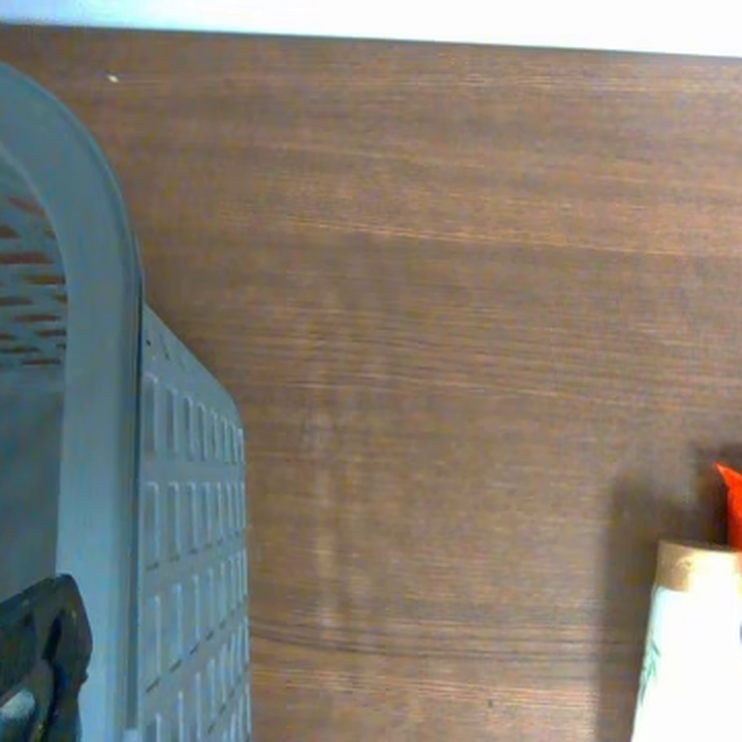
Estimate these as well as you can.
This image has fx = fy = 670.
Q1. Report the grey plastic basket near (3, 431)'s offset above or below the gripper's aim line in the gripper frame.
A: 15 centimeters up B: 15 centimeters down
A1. B

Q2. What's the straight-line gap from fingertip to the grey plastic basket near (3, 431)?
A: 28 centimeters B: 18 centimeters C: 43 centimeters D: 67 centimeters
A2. C

